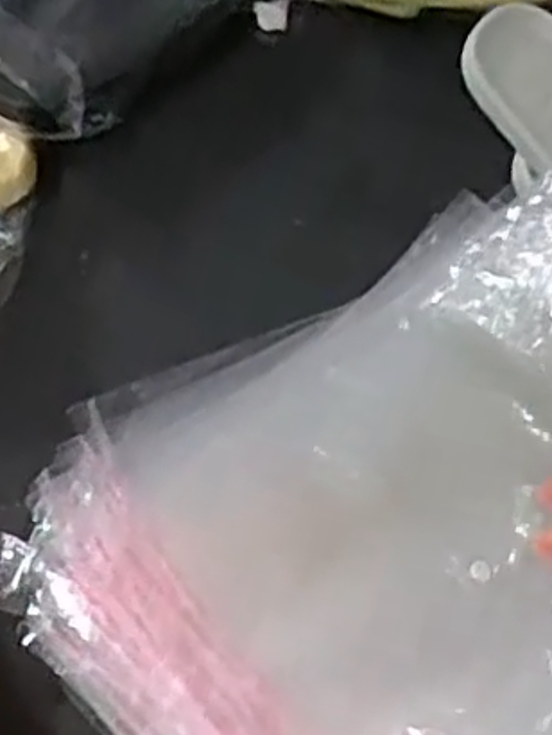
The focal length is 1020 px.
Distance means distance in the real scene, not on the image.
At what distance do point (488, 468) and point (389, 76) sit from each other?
32.2 centimetres

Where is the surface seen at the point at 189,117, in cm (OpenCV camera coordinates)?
(-6.3, -18.2, 81.9)

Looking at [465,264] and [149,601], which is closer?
[149,601]

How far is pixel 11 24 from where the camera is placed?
31.16 inches

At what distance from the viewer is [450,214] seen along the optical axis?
710mm

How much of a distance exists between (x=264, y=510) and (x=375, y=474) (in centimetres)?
7.6

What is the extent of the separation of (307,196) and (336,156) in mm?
41

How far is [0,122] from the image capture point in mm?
790

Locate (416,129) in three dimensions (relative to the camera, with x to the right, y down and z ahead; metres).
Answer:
(0.105, -0.171, 0.787)

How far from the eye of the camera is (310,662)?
56.0 centimetres

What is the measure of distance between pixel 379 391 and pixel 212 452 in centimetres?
11.4

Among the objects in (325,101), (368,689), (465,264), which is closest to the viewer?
(368,689)

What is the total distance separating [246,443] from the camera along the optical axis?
626mm

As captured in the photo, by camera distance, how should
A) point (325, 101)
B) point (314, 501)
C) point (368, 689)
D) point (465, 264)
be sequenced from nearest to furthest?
point (368, 689) → point (314, 501) → point (465, 264) → point (325, 101)

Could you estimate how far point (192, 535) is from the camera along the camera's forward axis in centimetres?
59.5

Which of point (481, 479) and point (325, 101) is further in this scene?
point (325, 101)

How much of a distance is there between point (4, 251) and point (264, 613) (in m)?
0.354

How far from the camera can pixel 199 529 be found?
0.596 m

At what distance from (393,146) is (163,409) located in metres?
0.299

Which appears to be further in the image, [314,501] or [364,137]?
[364,137]

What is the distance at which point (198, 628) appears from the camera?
0.572m

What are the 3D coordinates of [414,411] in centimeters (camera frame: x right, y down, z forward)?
(8.9, 2.9, 65.3)

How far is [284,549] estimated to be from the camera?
598 millimetres
